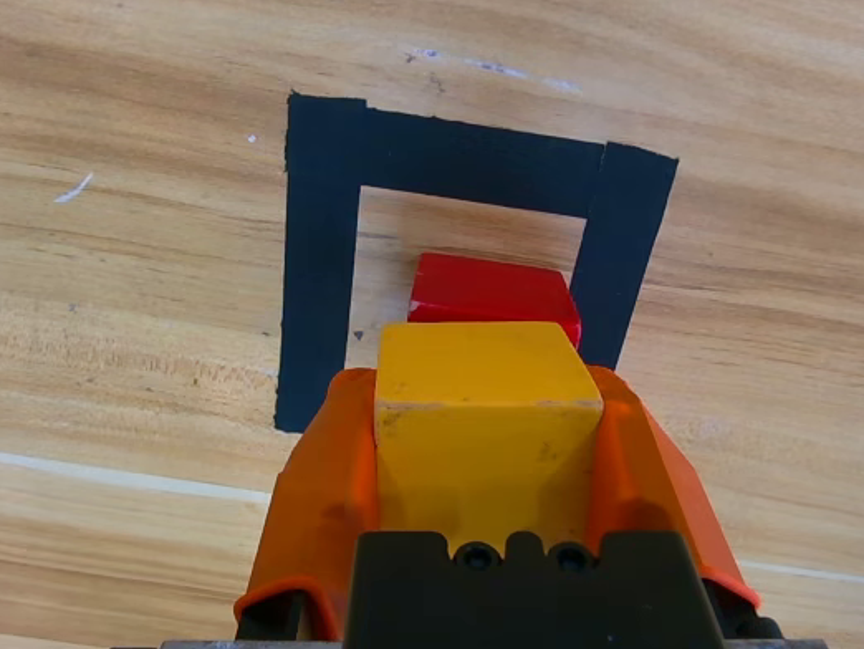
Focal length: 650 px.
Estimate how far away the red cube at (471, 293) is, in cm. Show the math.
Real span ≈ 4.0 cm
Edge pixels: (412, 284), (576, 310)
Span in pixels = √((576 − 412)² + (310 − 284)²) = 166 px
Distance = focal length × real span ÷ span in pixels = 650 × 4.0 ÷ 166 = 15.7 cm
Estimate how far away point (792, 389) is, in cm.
19.9
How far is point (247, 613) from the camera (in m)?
0.09
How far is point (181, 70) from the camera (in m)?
0.16
